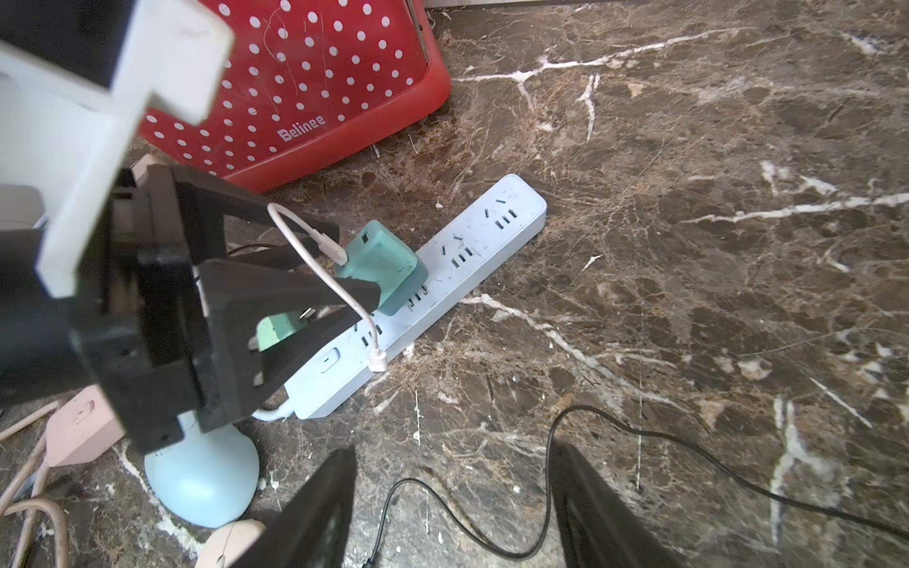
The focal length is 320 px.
Question: move needed by the fingertips to reach the pale-blue power strip, gripper frame
Answer: right: 3.1 cm, up: 1.7 cm and forward: 16.6 cm

